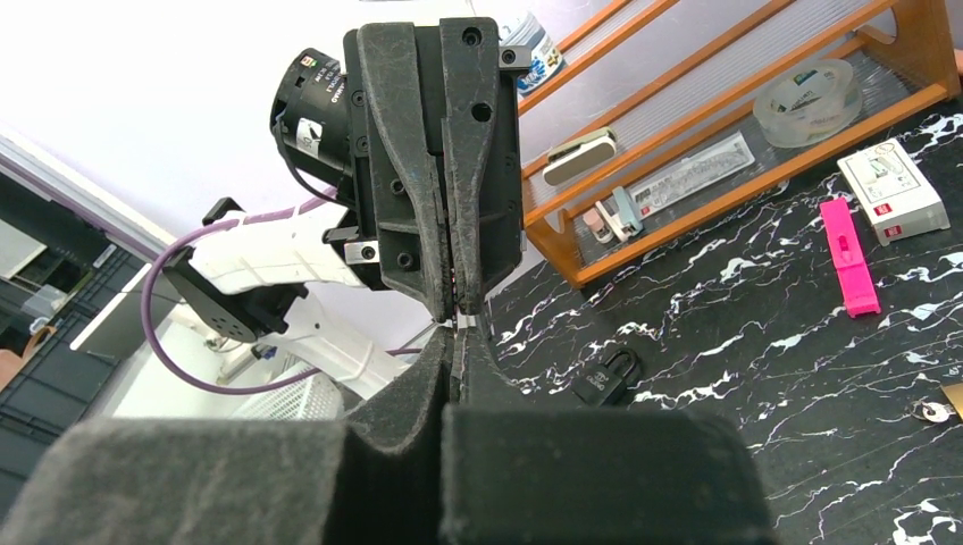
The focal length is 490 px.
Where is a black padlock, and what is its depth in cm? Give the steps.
Pixel: (600, 386)
Endpoints: (596, 363), (624, 392)
Size in pixels = sqrt((624 - 596)^2 + (392 - 363)^2) = 40 px
Actual size ≈ 4.9 cm
Depth = focal length * actual size / size in pixels = 490 * 4.9 / 40 = 60.0 cm
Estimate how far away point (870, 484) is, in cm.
38.7
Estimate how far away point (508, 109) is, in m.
0.21
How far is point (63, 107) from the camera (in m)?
0.69
